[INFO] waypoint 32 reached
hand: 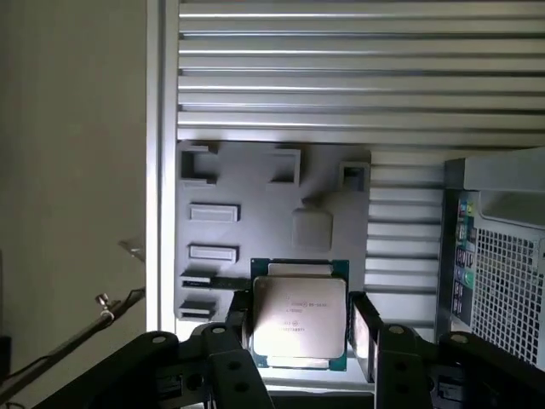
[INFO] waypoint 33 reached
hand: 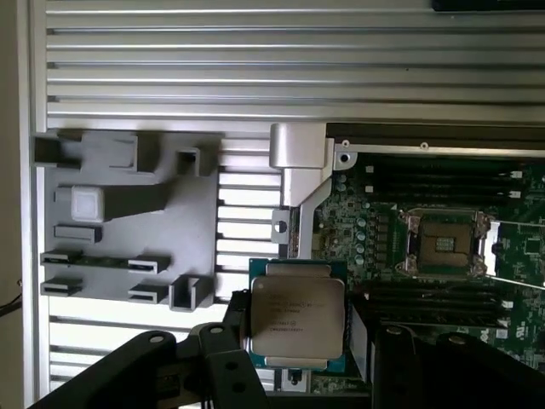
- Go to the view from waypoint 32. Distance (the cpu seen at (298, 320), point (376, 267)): 257 mm
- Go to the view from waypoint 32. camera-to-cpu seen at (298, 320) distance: 140 mm
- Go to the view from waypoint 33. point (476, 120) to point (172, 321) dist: 426 mm
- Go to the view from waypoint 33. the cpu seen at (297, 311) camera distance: 136 mm
